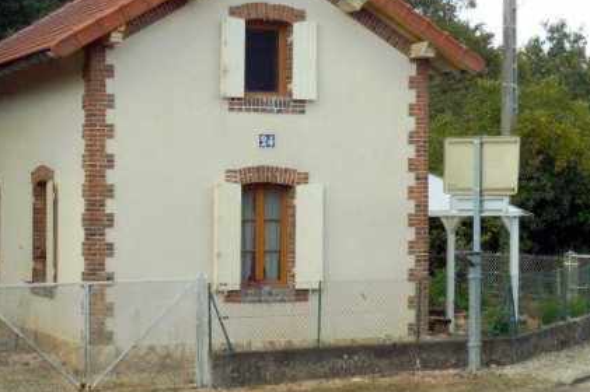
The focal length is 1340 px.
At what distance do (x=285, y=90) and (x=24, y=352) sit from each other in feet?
19.5

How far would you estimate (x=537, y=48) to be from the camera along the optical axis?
233 feet

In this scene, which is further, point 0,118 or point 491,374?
point 0,118

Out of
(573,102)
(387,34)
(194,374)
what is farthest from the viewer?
(573,102)

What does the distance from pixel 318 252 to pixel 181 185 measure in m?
2.31

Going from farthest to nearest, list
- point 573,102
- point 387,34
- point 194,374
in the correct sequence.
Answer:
point 573,102
point 387,34
point 194,374

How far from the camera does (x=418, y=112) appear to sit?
20787 millimetres

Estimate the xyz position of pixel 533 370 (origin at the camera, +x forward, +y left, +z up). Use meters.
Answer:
(19.02, -3.35, -2.46)

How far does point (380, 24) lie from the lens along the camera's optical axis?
20.5m

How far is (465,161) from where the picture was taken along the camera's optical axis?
60.4 feet

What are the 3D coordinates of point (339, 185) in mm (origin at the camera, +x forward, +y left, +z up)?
(20194, -673, 158)

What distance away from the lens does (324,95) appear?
65.9 feet

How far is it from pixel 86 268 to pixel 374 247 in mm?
4582

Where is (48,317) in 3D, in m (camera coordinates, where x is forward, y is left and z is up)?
(18.61, 3.41, -1.68)

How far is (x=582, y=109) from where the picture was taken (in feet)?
102

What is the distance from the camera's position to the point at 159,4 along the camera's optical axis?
18575 millimetres

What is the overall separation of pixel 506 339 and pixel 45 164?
7308 mm

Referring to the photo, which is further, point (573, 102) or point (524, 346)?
point (573, 102)

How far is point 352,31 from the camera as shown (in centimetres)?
2030

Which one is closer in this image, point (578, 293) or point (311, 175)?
point (311, 175)

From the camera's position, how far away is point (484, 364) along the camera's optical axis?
19075mm

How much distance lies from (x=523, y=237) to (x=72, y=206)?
14637 mm

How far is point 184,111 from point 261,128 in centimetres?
122
